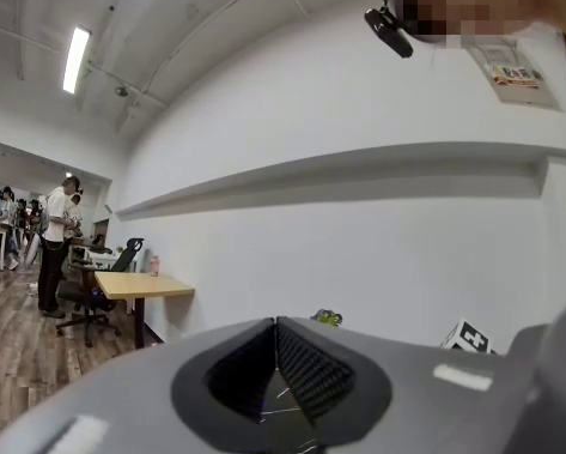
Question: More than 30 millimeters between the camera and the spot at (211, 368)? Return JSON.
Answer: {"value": true}

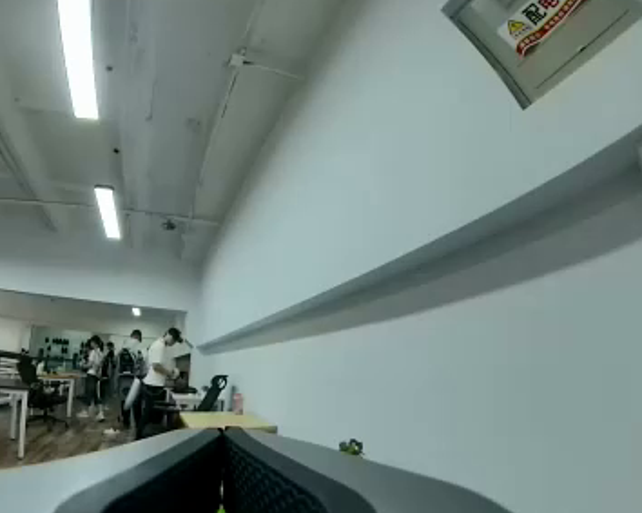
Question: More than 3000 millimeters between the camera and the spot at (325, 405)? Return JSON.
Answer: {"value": false}

